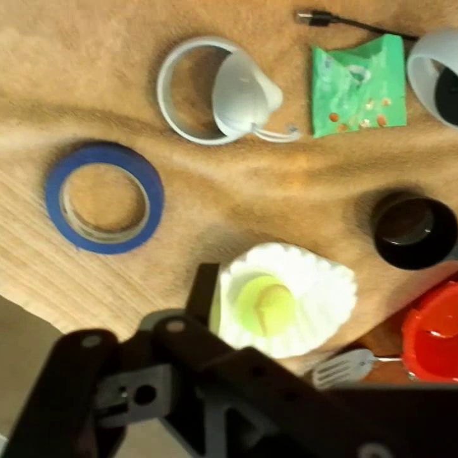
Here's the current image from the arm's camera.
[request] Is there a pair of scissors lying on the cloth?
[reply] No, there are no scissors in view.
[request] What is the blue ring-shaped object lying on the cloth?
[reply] A roll of tape
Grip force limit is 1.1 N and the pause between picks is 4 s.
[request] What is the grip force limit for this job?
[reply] 1.1 N
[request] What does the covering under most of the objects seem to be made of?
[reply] Soft tan fabric
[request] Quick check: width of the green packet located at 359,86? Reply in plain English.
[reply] The real-world width of the green packet located at 359,86 is close to 8.9 cm.
